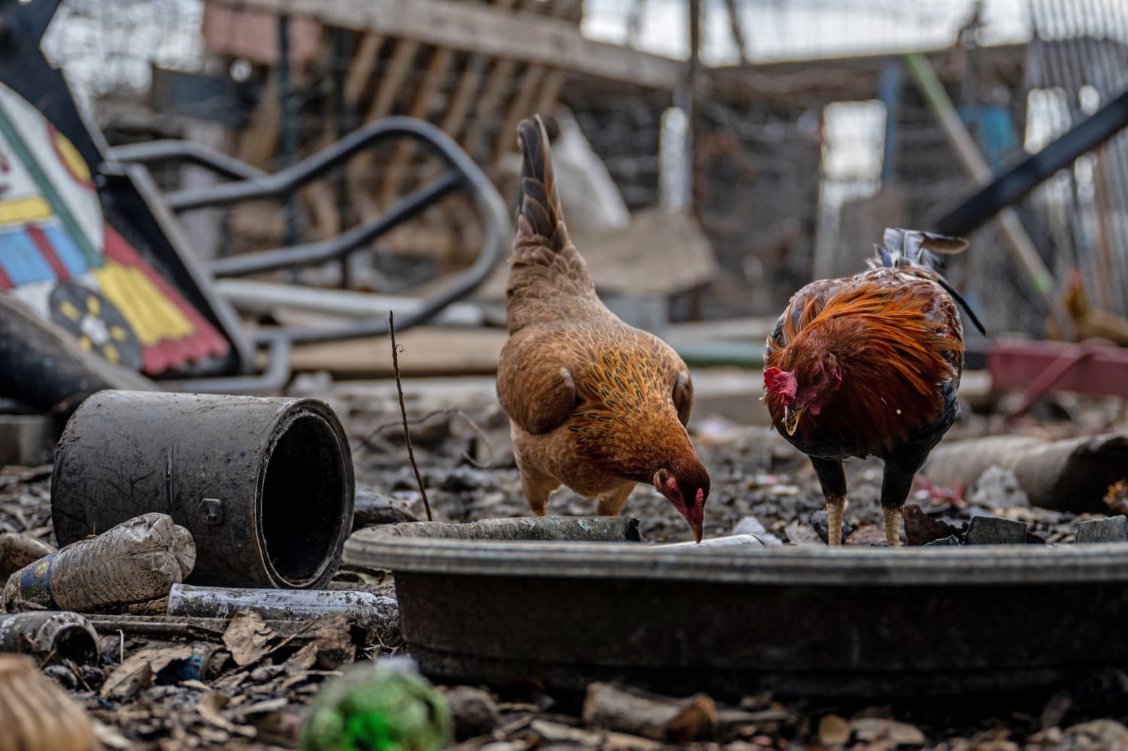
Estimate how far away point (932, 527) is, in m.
2.80
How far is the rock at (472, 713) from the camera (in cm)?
180.0
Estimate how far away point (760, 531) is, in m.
3.31
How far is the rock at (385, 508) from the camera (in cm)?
332.6
